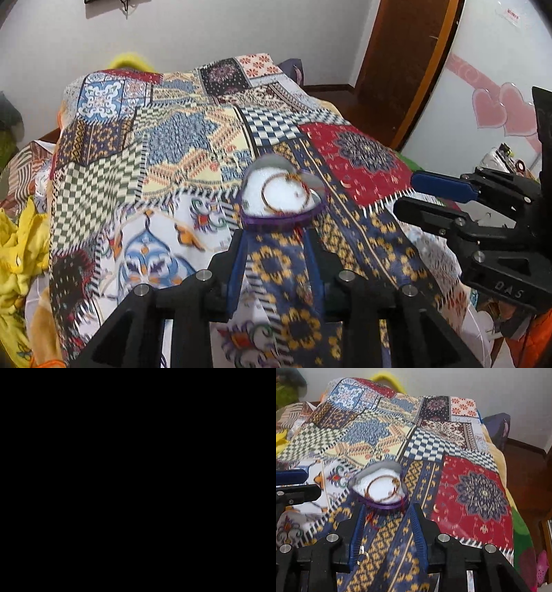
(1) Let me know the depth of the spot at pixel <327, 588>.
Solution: 0.044 m
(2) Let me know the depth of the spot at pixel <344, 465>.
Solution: 0.291 m
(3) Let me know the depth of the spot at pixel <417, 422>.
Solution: 0.577 m
